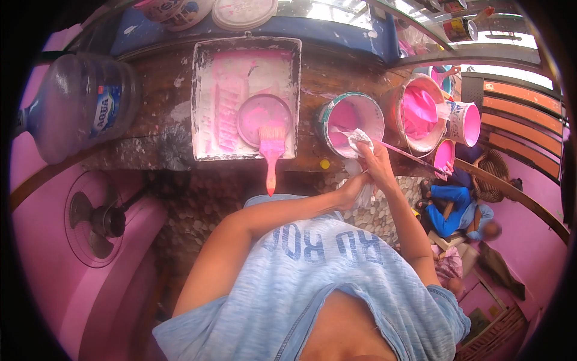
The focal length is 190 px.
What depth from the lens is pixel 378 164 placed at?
0.345 metres

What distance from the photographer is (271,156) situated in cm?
47.6

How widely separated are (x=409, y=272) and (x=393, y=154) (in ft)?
1.799

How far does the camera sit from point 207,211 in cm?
137.7

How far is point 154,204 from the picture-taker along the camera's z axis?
1.121 meters

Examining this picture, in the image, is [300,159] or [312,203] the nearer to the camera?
[312,203]

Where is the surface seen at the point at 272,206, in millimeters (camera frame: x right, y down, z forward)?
(-42, 49, 362)

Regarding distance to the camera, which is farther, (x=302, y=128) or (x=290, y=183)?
(x=290, y=183)

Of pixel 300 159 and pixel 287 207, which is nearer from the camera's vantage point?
pixel 287 207

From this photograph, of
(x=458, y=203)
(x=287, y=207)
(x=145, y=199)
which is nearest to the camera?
(x=287, y=207)

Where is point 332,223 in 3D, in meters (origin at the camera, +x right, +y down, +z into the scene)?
(0.066, 0.073, 0.308)

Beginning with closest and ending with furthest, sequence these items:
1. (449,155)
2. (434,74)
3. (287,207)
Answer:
1. (287,207)
2. (434,74)
3. (449,155)

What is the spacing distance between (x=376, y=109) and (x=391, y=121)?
0.118m

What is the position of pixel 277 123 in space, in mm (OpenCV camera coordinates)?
(-44, -155, 478)

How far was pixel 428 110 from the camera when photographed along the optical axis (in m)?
0.414

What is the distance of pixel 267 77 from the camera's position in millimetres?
451

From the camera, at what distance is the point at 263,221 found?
1.120 feet

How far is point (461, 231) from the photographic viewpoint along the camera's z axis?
4.317 feet

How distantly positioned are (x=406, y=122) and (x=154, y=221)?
5.237 feet

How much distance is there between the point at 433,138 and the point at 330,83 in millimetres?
389

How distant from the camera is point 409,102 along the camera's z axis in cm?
45.6

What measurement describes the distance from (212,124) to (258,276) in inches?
16.81

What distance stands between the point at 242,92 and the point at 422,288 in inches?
22.01
